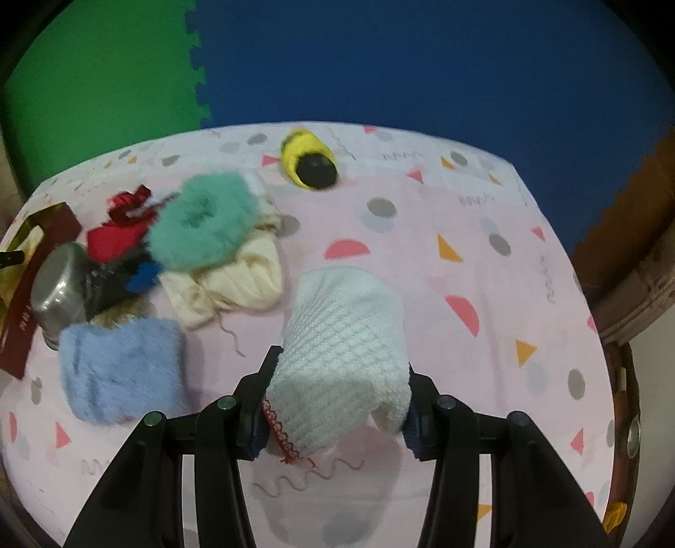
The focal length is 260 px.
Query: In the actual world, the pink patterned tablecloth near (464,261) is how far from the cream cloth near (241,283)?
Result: Approximately 8 inches
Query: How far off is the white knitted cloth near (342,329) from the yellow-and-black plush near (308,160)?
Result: Approximately 9 inches
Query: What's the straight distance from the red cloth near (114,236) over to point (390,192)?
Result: Approximately 11 inches
